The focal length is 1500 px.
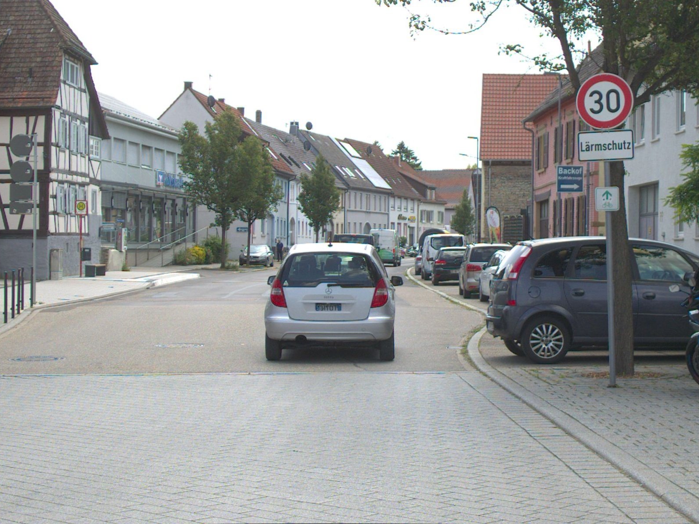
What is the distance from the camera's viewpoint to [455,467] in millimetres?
10506

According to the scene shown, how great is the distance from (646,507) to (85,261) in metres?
52.9

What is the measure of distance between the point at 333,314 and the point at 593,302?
3.33 m

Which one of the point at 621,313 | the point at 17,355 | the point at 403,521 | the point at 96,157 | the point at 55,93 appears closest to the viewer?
the point at 403,521

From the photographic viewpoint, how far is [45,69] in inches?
2243

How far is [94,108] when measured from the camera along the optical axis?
61.3 m

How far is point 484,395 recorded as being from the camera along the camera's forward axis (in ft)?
51.8

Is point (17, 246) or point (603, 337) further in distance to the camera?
point (17, 246)

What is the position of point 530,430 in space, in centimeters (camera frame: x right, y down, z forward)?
(152, 141, 1264)

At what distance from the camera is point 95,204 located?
194 ft

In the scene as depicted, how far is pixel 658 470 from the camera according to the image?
33.3 feet

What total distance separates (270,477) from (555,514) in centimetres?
214

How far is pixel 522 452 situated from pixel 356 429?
1.79 meters

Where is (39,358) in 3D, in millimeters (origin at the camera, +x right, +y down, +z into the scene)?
(-4304, 1335, 20710)

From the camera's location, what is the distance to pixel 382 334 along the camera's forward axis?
19406mm

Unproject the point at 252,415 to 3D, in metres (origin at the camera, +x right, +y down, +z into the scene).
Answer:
(-0.90, 1.42, 13.87)

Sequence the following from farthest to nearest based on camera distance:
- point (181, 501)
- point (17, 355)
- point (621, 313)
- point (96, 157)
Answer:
1. point (96, 157)
2. point (17, 355)
3. point (621, 313)
4. point (181, 501)

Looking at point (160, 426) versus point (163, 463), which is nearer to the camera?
point (163, 463)

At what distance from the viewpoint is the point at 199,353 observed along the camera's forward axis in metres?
21.6

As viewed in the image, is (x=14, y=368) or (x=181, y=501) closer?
(x=181, y=501)

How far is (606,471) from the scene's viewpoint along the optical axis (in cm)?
1021

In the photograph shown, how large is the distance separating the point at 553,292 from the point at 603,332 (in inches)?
32.1

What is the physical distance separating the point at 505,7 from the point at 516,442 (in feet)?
23.0
